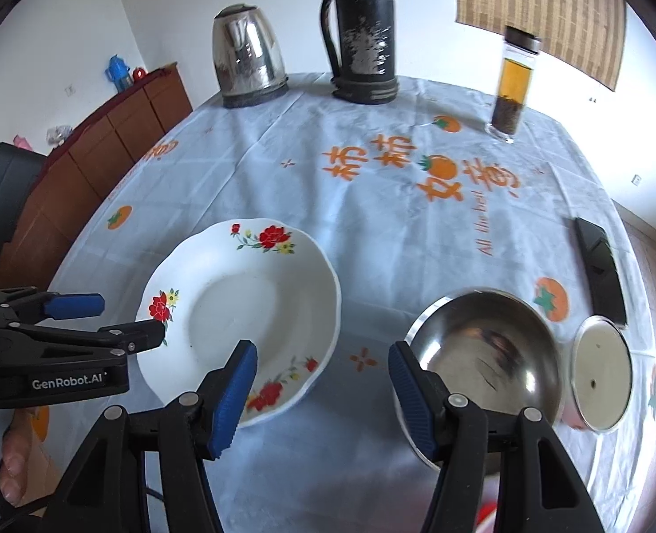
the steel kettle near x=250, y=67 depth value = 45.2 centimetres
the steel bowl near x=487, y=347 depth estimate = 16.8 centimetres
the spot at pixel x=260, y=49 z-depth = 42.9 centimetres
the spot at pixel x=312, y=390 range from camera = 19.8 centimetres
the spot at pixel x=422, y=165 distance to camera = 33.8 centimetres
